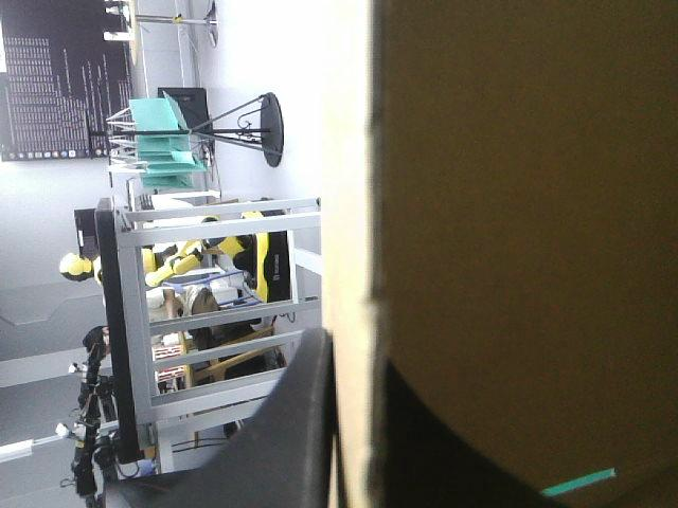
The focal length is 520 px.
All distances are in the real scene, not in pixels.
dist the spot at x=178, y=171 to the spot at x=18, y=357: 7.0 feet
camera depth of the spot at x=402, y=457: 0.2 feet
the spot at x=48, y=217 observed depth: 13.0 feet
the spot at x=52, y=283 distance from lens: 13.1 feet
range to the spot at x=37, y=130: 12.7 feet
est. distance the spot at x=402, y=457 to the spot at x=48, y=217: 14.6 feet
